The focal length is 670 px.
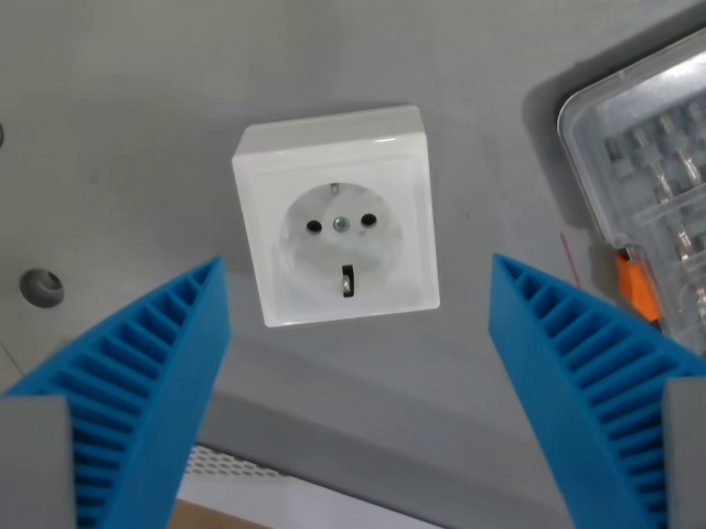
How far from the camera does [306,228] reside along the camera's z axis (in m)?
0.22

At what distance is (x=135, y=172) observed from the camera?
0.25 metres

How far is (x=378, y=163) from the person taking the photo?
0.20 metres

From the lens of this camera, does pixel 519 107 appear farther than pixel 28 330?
No

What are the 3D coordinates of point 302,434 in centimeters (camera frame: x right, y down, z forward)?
(-2.4, 7.1, 30.3)

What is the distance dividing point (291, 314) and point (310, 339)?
61 millimetres

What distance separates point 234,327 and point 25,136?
4.20 inches

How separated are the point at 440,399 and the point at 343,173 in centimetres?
13.2

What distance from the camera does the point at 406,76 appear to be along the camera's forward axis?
0.24 meters

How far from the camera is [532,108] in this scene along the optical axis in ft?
0.80

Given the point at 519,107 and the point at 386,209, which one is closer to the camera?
the point at 386,209

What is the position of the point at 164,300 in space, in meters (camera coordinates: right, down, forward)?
(-0.037, 0.004, 0.130)

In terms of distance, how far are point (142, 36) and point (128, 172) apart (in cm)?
5.0

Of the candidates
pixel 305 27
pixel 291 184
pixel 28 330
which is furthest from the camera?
pixel 28 330

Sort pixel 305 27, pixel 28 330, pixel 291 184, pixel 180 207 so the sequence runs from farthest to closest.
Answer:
pixel 28 330 > pixel 180 207 > pixel 305 27 > pixel 291 184

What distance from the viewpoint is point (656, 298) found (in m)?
0.25

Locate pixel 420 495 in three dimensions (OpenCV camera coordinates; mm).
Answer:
(31, 102, 318)

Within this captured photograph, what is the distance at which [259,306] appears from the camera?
0.28m

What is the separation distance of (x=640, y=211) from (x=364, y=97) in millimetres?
107

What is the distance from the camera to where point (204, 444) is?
0.30 meters

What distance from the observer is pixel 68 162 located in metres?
0.25

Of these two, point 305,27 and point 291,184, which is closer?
point 291,184

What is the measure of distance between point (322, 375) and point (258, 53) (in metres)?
0.13
